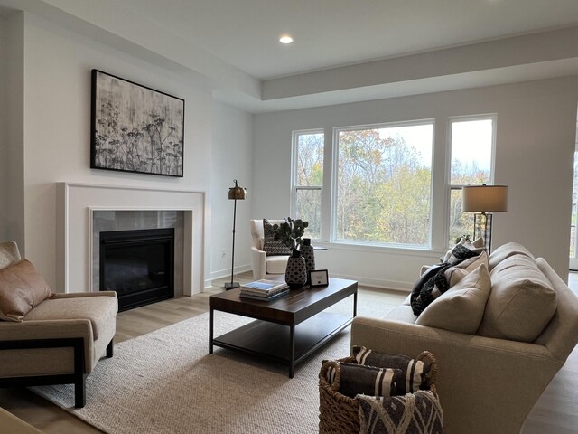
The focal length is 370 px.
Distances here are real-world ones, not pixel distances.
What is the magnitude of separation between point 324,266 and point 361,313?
1.75 metres

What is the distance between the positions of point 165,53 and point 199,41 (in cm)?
44

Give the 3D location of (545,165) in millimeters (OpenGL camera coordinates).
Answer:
(2978, 604, -4250)

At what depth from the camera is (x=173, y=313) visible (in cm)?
383

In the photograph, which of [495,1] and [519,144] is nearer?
[495,1]

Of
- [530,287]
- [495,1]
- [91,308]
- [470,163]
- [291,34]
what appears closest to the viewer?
[530,287]

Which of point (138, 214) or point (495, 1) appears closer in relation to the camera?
point (495, 1)

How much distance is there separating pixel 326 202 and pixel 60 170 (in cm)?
356

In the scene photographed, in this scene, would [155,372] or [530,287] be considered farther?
[155,372]

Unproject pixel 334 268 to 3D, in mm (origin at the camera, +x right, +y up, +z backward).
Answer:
(697, -794, -5586)

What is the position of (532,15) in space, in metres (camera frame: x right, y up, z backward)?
(2.25, 1.86, -3.38)

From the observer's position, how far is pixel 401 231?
5.20 m

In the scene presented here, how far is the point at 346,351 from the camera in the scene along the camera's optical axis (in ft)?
9.71

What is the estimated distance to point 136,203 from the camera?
385cm

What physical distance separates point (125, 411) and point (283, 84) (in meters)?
4.34

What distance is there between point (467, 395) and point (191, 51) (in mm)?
4093

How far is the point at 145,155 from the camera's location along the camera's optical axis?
394 cm

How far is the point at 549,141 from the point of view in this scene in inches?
166

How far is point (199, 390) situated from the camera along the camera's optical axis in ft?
7.54

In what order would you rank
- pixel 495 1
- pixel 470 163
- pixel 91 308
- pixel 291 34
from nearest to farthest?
pixel 91 308, pixel 495 1, pixel 291 34, pixel 470 163

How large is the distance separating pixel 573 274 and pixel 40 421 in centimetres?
778

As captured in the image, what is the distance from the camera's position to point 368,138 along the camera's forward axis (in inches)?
213

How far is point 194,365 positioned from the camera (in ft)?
8.63
